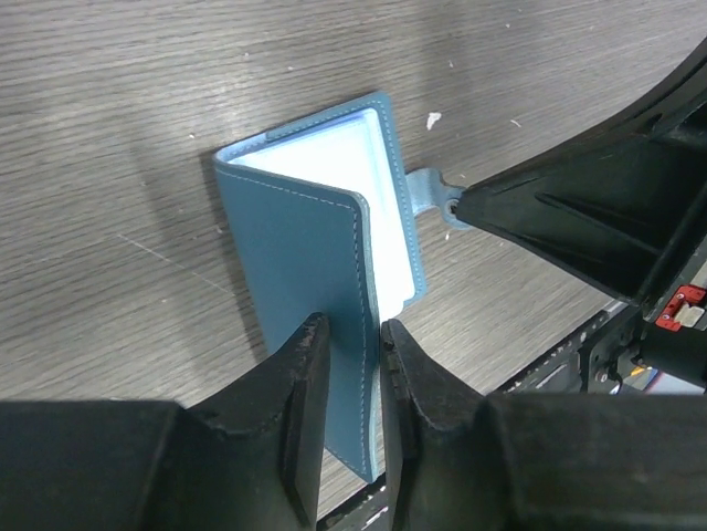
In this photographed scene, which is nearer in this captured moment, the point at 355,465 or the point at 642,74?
the point at 355,465

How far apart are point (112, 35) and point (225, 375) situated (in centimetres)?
13.1

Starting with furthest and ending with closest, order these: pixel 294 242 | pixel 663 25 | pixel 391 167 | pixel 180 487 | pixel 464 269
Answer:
pixel 663 25 > pixel 464 269 > pixel 391 167 > pixel 294 242 > pixel 180 487

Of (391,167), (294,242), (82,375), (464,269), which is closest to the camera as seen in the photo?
(294,242)

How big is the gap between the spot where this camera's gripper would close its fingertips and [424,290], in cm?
11.2

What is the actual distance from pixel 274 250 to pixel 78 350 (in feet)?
0.253

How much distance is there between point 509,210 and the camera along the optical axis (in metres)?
0.196

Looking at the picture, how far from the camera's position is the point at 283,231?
0.150m

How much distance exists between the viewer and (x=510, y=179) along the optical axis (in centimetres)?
18.9

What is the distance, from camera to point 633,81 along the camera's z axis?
32.8cm

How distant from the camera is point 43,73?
139 millimetres

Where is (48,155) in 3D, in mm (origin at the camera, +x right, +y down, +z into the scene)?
(-93, -33, 145)

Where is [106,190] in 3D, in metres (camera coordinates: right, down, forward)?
(-0.081, -0.024, 0.157)

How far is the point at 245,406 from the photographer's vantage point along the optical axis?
7.7 centimetres

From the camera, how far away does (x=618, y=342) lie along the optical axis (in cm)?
40.8

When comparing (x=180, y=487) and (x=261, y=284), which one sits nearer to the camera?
(x=180, y=487)

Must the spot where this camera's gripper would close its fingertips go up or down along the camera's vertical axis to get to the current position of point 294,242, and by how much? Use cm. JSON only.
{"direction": "up", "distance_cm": 2.6}

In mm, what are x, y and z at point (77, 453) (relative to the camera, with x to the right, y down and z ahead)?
(-19, 13, 32)

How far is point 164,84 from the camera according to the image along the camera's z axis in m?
0.158

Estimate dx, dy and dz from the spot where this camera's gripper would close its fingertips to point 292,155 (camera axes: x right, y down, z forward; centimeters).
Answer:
(-2.4, -6.2, 4.0)

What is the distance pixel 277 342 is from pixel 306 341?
0.234 feet

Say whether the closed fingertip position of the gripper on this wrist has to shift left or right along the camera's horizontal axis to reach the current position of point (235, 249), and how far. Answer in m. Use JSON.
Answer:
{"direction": "left", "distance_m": 0.046}

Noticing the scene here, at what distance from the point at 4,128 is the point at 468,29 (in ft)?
0.641

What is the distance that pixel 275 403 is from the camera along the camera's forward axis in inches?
3.12

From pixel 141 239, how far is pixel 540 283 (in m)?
0.262

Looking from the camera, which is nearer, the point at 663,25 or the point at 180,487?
the point at 180,487

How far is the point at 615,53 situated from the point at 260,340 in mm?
289
